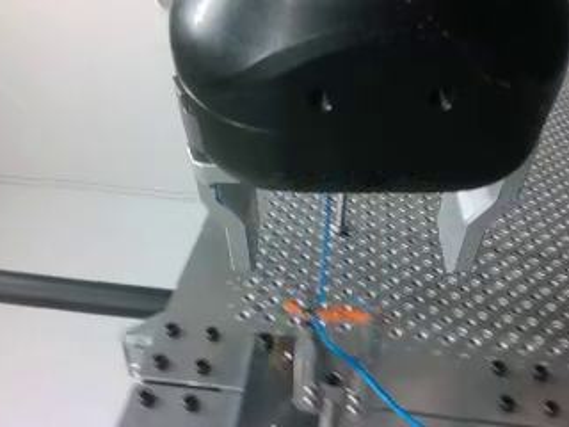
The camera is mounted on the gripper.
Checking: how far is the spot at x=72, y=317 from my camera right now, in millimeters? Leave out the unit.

1391

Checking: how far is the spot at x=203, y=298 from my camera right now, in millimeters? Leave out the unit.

445

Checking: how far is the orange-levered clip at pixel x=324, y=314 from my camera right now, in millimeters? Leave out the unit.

430

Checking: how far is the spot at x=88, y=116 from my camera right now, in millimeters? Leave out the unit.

1668

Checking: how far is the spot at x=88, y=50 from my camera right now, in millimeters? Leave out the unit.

1539

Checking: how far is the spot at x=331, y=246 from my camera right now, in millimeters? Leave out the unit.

505

